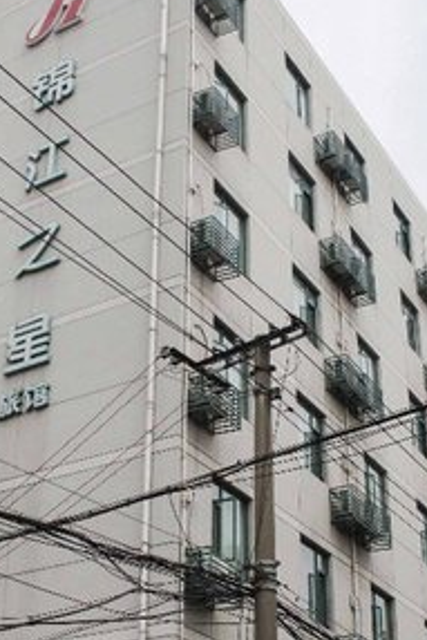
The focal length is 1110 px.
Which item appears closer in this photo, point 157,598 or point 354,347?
point 157,598

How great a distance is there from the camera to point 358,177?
31.0m

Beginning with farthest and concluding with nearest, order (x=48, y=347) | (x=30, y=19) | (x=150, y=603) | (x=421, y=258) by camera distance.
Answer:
1. (x=421, y=258)
2. (x=30, y=19)
3. (x=48, y=347)
4. (x=150, y=603)

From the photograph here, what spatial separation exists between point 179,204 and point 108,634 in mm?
8762

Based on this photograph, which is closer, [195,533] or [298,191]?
[195,533]

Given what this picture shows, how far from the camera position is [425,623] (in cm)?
2915

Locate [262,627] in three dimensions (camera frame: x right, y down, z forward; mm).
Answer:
(494, 3046, 10771)

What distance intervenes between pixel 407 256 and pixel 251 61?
407 inches

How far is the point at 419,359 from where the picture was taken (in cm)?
3390

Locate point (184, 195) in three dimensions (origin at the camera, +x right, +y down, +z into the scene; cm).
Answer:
(-59, -247, 2286)

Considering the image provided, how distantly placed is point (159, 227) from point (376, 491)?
389 inches

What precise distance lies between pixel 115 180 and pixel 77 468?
20.8ft

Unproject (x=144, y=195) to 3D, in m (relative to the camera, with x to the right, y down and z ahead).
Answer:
(-1.42, -2.50, 23.03)

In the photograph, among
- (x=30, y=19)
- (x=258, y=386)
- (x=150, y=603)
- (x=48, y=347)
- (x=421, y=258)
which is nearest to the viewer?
(x=258, y=386)

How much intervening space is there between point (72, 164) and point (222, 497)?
8317 mm

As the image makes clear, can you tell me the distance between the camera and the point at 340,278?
28.7 meters

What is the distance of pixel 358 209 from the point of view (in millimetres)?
32140

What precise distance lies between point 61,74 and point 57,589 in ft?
40.9

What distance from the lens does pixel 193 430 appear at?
67.5ft

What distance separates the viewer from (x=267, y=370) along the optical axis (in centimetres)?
1258

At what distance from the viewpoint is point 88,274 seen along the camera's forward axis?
22.9 m

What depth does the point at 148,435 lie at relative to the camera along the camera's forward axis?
66.4 ft

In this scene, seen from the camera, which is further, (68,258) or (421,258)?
(421,258)
